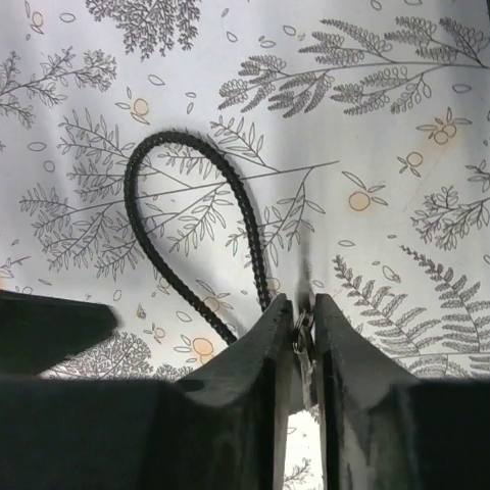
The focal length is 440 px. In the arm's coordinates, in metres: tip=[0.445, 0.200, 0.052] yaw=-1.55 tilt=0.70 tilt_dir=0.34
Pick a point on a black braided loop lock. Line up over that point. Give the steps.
Black braided loop lock: at (166, 137)
Where the gripper would land: (332, 268)
Error right in the picture ≈ -0.076 m
Error up in the picture ≈ 0.057 m
Picture right, in the arm's axes = (cos(yaw), sin(yaw)) = (cos(-1.55), sin(-1.55)) = (0.021, -1.000)
Picture up, in the arm's axes = (-sin(yaw), cos(yaw)) = (1.000, 0.021)
Move = error right × picture right + error up × picture up = -0.076 × (0.021, -1.000) + 0.057 × (1.000, 0.021) = (0.055, 0.077) m
New position = tip + move = (0.445, 0.200) + (0.055, 0.077) = (0.500, 0.277) m
Length of the move = √(0.055² + 0.077²) = 0.095 m
Lined up to begin with (within 0.02 m)? 0.095 ≥ 0.02, so no
